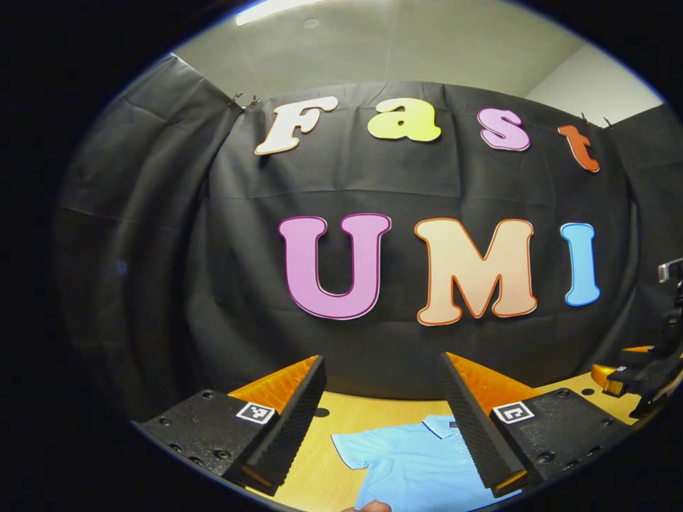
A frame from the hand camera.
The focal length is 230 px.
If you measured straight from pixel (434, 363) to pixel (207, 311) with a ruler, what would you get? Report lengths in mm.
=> 743 millimetres
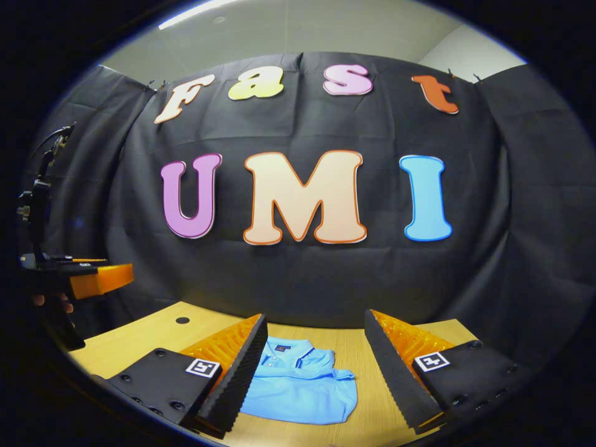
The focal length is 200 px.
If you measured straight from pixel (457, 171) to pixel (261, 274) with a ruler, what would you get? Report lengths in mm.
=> 763 millimetres
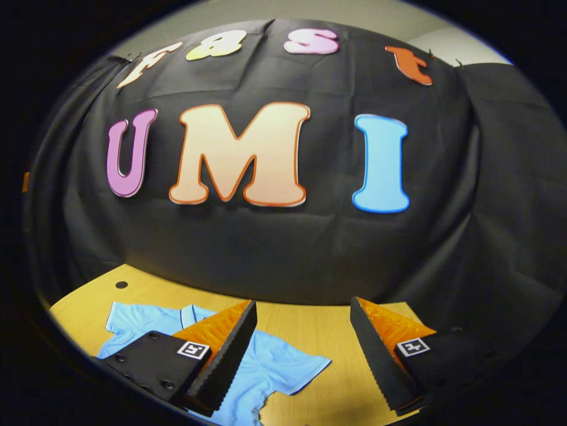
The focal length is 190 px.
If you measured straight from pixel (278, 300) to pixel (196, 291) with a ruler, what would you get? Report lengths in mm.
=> 264 millimetres
